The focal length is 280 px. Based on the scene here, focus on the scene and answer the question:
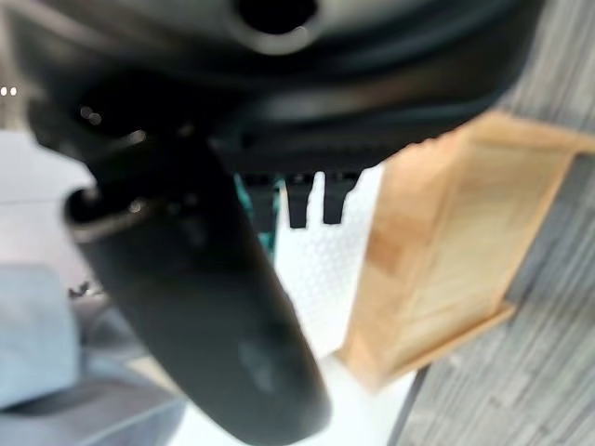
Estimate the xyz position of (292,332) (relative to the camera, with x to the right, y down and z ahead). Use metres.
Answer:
(-0.001, 0.029, 0.082)

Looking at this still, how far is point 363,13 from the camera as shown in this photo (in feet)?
0.145

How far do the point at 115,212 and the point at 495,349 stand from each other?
790 millimetres

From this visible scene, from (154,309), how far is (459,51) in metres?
0.077

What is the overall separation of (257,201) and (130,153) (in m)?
0.077

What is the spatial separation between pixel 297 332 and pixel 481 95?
0.074 m

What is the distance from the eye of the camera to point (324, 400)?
0.322 ft

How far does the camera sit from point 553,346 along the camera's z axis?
0.528 m

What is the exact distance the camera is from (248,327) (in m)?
0.070

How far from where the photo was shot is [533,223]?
1.524ft

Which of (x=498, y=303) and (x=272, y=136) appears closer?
(x=272, y=136)

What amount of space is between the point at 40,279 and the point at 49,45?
0.229 meters

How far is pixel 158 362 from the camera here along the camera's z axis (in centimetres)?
7.1

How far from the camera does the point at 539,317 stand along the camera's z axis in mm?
542

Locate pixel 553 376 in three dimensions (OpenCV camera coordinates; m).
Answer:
(0.506, 0.280, 0.535)

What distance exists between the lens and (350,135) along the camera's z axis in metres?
0.061

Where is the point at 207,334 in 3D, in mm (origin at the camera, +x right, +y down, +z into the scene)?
(-21, 24, 67)

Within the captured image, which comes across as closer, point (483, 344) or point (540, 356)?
point (540, 356)

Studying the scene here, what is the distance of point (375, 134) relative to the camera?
6.2 centimetres

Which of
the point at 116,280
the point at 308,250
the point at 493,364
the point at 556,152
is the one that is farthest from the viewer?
the point at 493,364

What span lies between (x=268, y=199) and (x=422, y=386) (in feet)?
2.967

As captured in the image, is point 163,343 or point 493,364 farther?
point 493,364

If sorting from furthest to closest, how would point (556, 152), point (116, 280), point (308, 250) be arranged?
point (556, 152), point (308, 250), point (116, 280)
